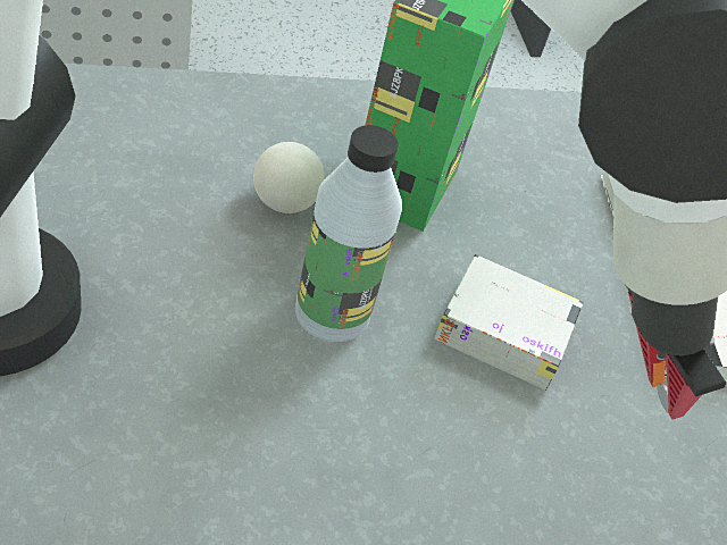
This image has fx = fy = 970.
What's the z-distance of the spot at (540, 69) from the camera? 2649 mm
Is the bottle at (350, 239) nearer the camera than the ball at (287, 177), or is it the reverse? the bottle
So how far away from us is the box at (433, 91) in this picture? 708 mm
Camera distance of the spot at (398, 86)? 718 mm
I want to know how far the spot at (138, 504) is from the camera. 594 mm
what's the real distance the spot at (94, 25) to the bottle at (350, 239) 1468 mm
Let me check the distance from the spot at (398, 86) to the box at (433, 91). 28 mm
